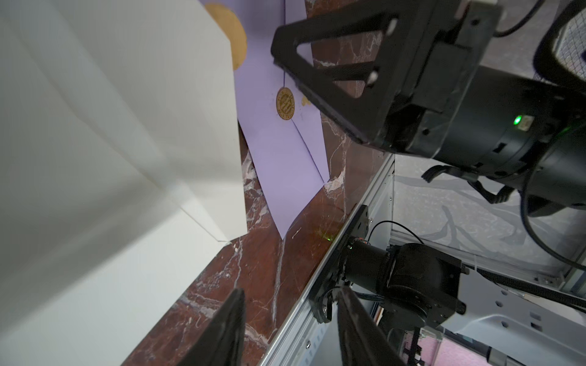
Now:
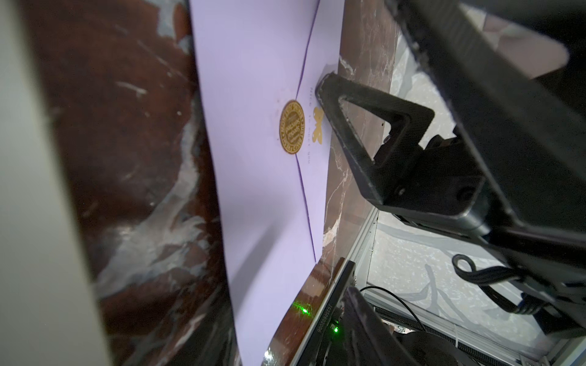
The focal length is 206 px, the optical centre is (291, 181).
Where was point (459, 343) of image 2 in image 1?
[477, 269]
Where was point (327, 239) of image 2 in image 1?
[334, 185]
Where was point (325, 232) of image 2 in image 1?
[331, 179]
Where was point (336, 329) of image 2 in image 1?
[351, 248]
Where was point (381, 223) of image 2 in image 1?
[397, 175]
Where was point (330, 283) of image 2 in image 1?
[345, 219]
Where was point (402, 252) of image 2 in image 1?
[419, 198]
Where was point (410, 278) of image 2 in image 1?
[430, 220]
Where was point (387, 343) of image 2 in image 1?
on the gripper
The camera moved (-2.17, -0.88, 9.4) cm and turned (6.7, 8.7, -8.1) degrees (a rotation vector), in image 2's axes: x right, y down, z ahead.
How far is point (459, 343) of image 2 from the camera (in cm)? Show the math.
Match in image 1: (477, 269)
Lens distortion: small, but non-square pixels can throw off triangulation
Depth by eye ≈ 46.5 cm
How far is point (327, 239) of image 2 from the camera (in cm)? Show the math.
Match in image 1: (334, 185)
Lens distortion: small
Without the rotation = (334, 185) rotated by (-6.7, -8.7, 8.1) degrees = (300, 213)
Disparity in x = 300 - 327 = -27 px
Pixels from centre = 300 - 291 = 9 px
Depth = (focal length * move right - pixels from centre * move ahead) / disparity = (206 * (-2.17) - 9 * 9.4) / (-27) = (-447.02 - 84.6) / (-27) = -531.62 / (-27) = 19.7 cm
